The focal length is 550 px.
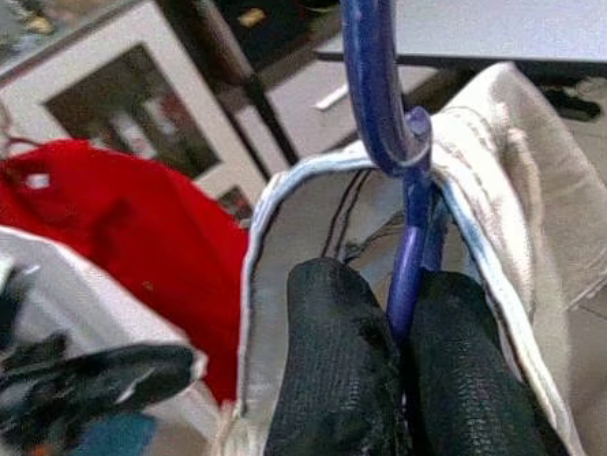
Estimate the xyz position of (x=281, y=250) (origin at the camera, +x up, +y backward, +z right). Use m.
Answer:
(-0.005, -0.130, -0.005)

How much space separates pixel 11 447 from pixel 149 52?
3.318ft

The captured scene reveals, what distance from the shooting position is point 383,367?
65mm

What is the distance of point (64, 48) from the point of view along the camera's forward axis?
0.76m

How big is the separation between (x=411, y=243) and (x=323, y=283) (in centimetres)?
1.8

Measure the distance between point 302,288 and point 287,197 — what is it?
0.03m

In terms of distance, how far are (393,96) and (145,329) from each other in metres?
0.68

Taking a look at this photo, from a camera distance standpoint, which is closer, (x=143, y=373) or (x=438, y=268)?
(x=438, y=268)

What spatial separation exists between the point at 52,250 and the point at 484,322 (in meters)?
0.67

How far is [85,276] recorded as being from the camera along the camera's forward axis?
66.8cm

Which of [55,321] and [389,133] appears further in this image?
[55,321]

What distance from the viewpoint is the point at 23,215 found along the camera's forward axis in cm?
75.4

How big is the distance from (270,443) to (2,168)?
81.0 centimetres

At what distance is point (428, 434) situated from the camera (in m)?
0.06

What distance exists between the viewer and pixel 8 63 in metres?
0.73

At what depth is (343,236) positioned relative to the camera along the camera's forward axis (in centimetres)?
13.0

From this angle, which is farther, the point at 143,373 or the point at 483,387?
the point at 143,373

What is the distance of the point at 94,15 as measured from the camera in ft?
2.53

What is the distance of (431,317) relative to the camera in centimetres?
7.7

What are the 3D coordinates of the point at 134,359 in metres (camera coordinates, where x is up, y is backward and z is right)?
(-0.081, -0.345, -0.103)

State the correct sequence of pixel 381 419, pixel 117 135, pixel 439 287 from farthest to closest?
pixel 117 135 > pixel 439 287 > pixel 381 419

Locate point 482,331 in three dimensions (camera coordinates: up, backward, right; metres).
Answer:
(-0.014, -0.074, 0.025)

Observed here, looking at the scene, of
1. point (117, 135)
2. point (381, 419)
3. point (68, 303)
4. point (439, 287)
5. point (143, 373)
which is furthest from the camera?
point (117, 135)
